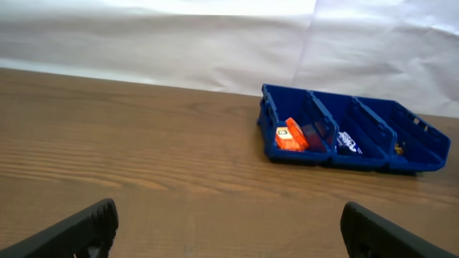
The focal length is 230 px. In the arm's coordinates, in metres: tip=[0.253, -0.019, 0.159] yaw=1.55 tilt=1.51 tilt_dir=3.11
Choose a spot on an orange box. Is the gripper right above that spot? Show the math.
Orange box: pixel (294, 128)
Going straight down, the gripper lands: below the image
Error right in the image ≈ 0.132 m
Error up in the image ≈ 0.324 m
Image right, in the arm's axes = (cos(yaw), sin(yaw)) = (cos(1.55), sin(1.55)) = (0.021, 1.000)
Image up, in the arm's axes = (-sin(yaw), cos(yaw)) = (-1.000, 0.021)
Move = error right × image right + error up × image up = 0.132 × (0.021, 1.000) + 0.324 × (-1.000, 0.021) = (-0.321, 0.139) m
New position = tip + move = (0.253, -0.019) + (-0.321, 0.139) = (-0.068, 0.120) m
Length of the move = √((-0.321)² + 0.139²) = 0.350 m
Lined up (within 0.02 m)? 0.350 ≥ 0.02, so no
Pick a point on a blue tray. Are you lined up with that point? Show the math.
Blue tray: pixel (380, 124)
Going straight down, the gripper lands: below the image
Error right in the image ≈ 0.264 m
Error up in the image ≈ 0.298 m
Image right, in the arm's axes = (cos(yaw), sin(yaw)) = (cos(1.55), sin(1.55)) = (0.021, 1.000)
Image up, in the arm's axes = (-sin(yaw), cos(yaw)) = (-1.000, 0.021)
Move = error right × image right + error up × image up = 0.264 × (0.021, 1.000) + 0.298 × (-1.000, 0.021) = (-0.292, 0.270) m
New position = tip + move = (0.253, -0.019) + (-0.292, 0.270) = (-0.039, 0.251) m
Length of the move = √((-0.292)² + 0.270²) = 0.398 m
Lined up (within 0.02 m)? 0.398 ≥ 0.02, so no
